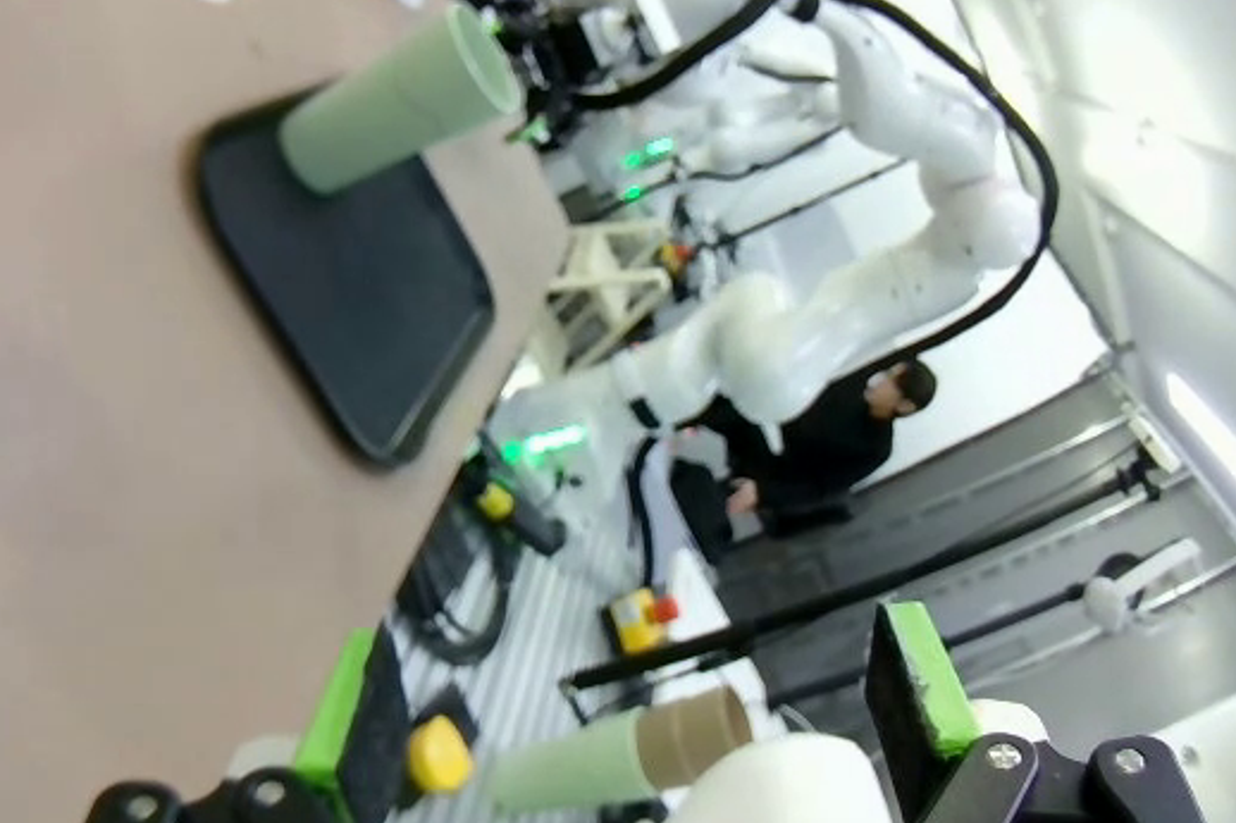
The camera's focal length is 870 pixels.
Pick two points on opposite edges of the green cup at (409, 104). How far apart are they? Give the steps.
True size ≈ 17.6 cm
Endpoints: (299, 175), (500, 47)
Size in pixels = √((500 - 299)² + (175 - 47)²) = 238 px
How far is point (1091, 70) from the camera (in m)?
3.21
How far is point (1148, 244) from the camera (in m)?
3.40
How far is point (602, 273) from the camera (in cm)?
207.8
